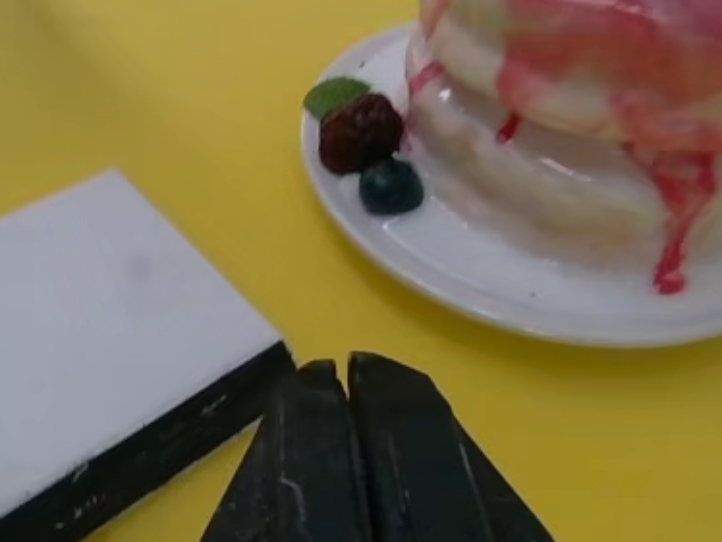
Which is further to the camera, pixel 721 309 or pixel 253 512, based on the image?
pixel 721 309

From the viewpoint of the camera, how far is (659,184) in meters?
0.148

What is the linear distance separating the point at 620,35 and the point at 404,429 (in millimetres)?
89

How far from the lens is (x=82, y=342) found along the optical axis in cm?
14.2

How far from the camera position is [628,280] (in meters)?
0.158

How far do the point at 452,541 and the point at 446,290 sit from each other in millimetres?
97

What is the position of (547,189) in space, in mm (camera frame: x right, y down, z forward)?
(37, -16, 154)

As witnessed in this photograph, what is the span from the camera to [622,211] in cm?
15.3

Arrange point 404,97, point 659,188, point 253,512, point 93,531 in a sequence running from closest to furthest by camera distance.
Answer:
point 253,512 → point 93,531 → point 659,188 → point 404,97

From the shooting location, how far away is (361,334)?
0.523 ft

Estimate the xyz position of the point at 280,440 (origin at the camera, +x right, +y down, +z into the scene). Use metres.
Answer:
(-0.008, 0.017, 0.074)

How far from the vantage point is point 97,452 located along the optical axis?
12.7 cm

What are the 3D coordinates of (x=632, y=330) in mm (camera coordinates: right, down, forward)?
(53, 12, 154)

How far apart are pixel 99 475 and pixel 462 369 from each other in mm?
74

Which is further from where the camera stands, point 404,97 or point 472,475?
point 404,97

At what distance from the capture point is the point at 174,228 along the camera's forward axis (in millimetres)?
166

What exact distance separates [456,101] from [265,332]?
62 millimetres

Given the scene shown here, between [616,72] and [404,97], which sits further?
[404,97]

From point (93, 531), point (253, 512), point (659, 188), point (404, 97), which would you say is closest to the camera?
point (253, 512)

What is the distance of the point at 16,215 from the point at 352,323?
3.08 inches

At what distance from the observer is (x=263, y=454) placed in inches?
2.92

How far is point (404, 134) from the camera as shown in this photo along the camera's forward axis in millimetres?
174

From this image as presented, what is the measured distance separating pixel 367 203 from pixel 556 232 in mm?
40
